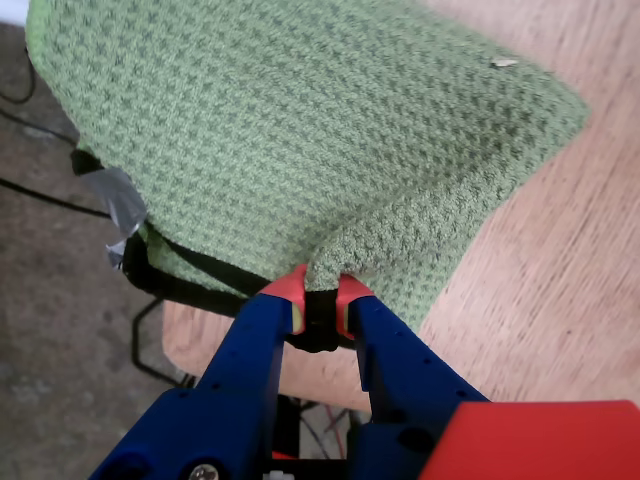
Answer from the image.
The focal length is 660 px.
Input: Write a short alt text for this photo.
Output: A robot gripper with red-tipped fingers pinches the black edge of a green cloth on a wooden surface.
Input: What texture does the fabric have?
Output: It has a bumpy woven texture with a repeating pattern of small dimples.
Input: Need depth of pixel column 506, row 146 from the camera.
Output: 20 cm.
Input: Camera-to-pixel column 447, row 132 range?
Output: 21 cm.
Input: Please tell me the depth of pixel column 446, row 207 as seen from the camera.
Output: 20 cm.
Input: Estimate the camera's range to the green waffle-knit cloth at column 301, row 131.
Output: 20 cm.
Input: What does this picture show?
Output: A dark blue and red gripper is holding the edge of a green textured cloth that lies partly folded on a light wooden surface, with cables and a grey floor off to the left.
